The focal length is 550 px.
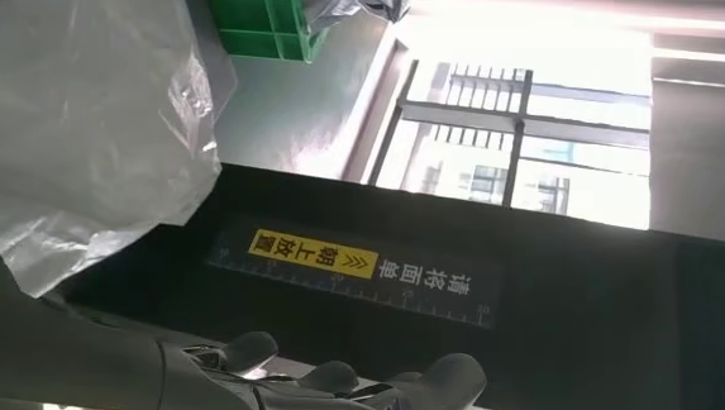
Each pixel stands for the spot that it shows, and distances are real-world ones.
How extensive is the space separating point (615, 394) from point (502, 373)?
0.030 meters

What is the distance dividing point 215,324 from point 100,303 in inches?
1.89

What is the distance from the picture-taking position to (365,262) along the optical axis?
0.186 meters

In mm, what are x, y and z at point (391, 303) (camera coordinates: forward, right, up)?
(175, 9, -32)

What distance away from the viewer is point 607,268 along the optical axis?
0.555 ft

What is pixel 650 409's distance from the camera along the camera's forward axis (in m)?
0.144

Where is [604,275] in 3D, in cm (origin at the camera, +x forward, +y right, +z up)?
(16.8, 7.4, -2.2)

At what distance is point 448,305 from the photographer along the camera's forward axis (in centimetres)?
17.1

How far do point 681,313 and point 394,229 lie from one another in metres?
0.090

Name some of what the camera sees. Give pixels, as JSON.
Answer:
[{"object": "package", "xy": [82, 104]}]

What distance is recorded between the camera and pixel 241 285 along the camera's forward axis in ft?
0.621

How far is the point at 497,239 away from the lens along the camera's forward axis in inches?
7.17

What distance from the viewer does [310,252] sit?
0.192 m

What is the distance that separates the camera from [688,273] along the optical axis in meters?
0.164
